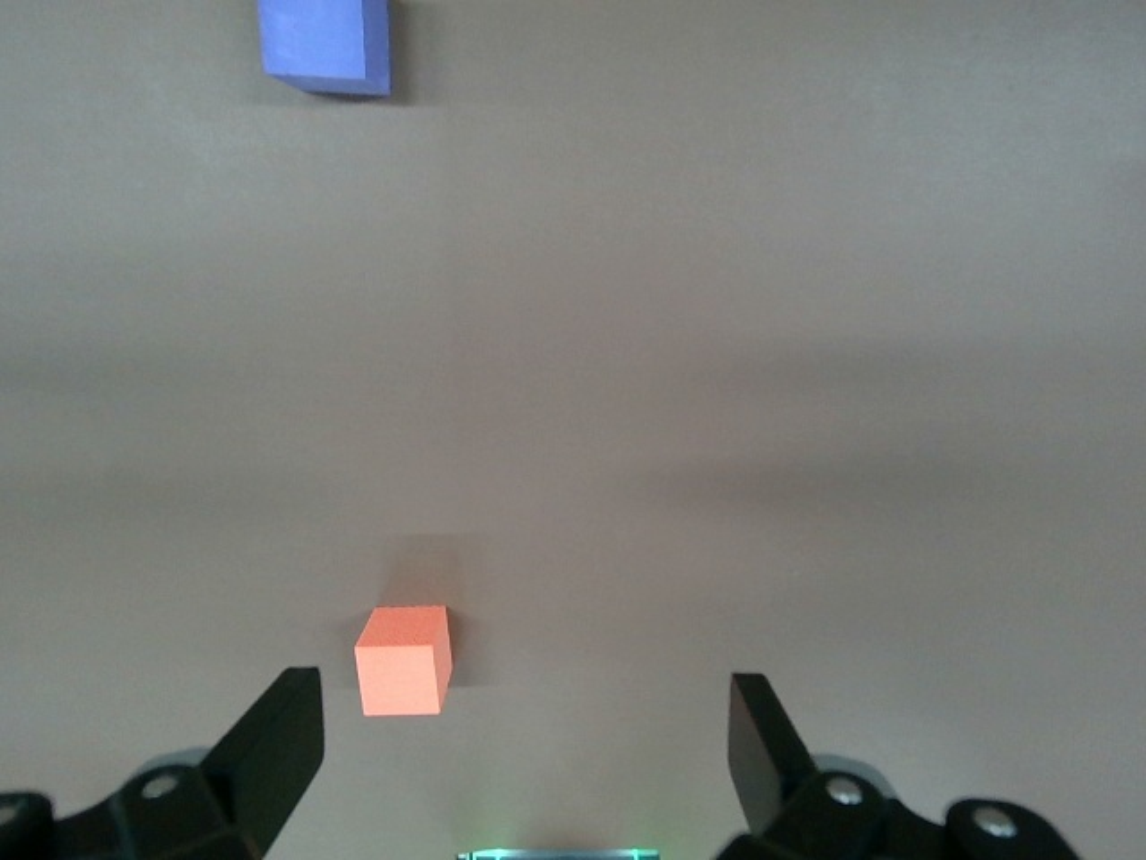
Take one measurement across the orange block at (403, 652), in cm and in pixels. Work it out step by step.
Actual span ≈ 8.2 cm
Opposite edges: (402, 608), (405, 714)
Apparent span = √((405 − 402)² + (714 − 608)²) = 106 px
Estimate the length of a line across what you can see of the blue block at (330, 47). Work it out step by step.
Actual span ≈ 7.7 cm
Opposite edges: (262, 47), (389, 47)
Apparent span = 389 − 262 = 127 px
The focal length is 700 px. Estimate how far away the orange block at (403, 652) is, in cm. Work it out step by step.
Distance from the camera = focal length × actual span ÷ apparent span = 700 × 8.2 ÷ 106 = 54.2 cm
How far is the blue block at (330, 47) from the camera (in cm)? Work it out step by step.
Distance from the camera = focal length × actual span ÷ apparent span = 700 × 7.7 ÷ 127 = 42.4 cm
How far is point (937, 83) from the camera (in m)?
0.47
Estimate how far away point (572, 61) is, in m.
0.46
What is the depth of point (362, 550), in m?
0.56
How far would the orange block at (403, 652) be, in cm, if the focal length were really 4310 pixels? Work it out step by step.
Distance from the camera = focal length × actual span ÷ apparent span = 4310 × 8.2 ÷ 106 = 333.4 cm
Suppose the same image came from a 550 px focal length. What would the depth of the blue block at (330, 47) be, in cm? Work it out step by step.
Distance from the camera = focal length × actual span ÷ apparent span = 550 × 7.7 ÷ 127 = 33.3 cm
